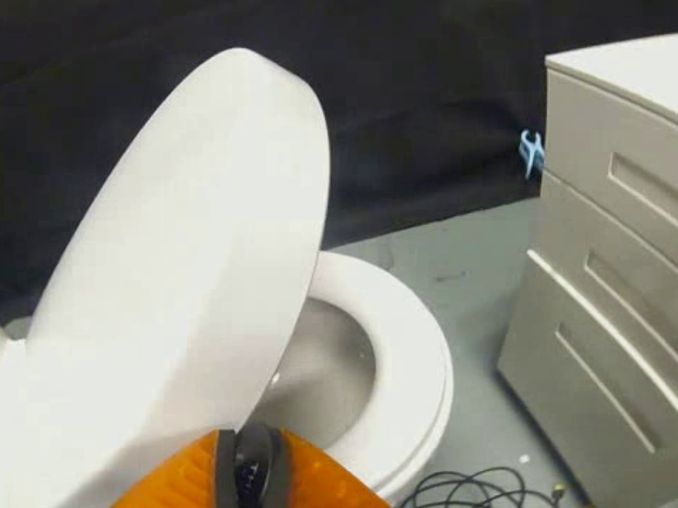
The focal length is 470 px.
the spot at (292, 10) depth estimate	76.9 cm.
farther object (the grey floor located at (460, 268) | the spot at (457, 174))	The spot at (457, 174).
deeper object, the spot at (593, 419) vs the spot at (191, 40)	The spot at (191, 40).
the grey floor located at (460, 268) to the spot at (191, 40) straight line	72.0 cm.
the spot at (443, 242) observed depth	99.1 cm.
